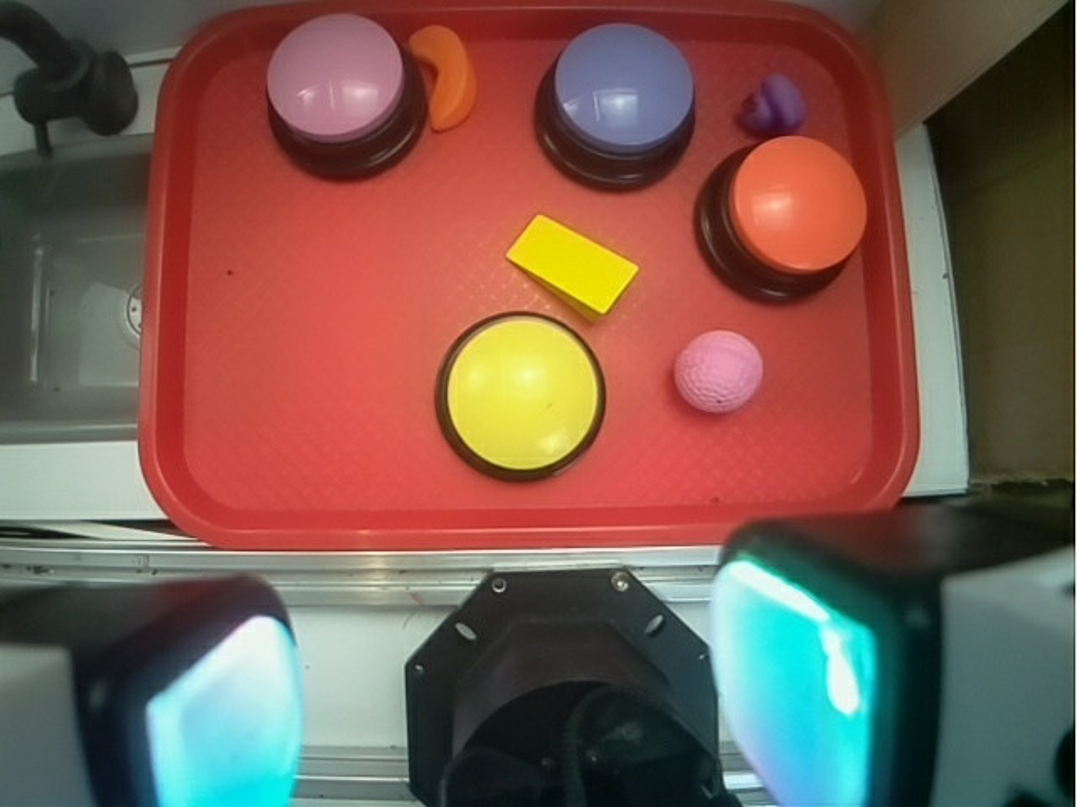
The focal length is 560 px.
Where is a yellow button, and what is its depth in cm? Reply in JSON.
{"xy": [519, 395], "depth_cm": 25.6}
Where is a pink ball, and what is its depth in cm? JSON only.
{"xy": [719, 372], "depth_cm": 25.4}
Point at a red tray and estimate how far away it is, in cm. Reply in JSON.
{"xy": [187, 303], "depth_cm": 29.6}
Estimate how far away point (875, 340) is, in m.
0.292
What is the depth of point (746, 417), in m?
0.292
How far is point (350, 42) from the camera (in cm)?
27.0
